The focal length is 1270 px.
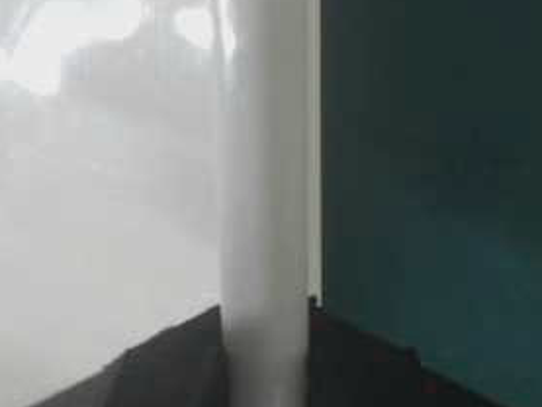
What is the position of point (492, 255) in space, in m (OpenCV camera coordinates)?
(0.033, 0.008, 0.189)

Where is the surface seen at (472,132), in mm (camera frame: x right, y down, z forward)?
(29, -10, 182)

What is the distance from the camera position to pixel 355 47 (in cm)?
19.0

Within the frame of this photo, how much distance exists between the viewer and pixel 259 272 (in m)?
0.131

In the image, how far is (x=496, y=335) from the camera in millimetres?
194

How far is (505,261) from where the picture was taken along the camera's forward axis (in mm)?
187

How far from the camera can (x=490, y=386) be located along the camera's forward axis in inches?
7.79

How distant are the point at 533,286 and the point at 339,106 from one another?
0.040m

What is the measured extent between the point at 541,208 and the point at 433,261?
0.022 meters

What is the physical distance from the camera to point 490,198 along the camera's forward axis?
0.606 feet

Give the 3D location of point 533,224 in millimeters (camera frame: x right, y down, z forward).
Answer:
(37, 3, 182)

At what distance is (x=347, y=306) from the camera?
211 mm

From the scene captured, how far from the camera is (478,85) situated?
0.179m

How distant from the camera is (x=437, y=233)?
19.3 centimetres

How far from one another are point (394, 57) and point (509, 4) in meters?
0.021
